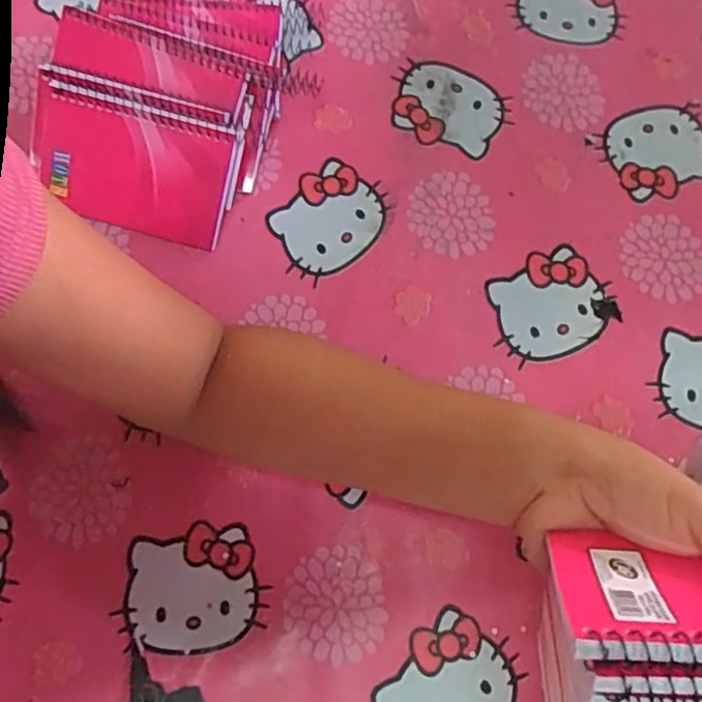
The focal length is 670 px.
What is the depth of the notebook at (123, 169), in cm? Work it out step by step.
Endpoints: (32, 125), (233, 186)
Actual size: about 14.3 cm
Apparent size = sqrt((233 - 32)^2 + (186 - 125)^2) = 210 px
Distance = focal length * actual size / apparent size = 670 * 14.3 / 210 = 45.6 cm
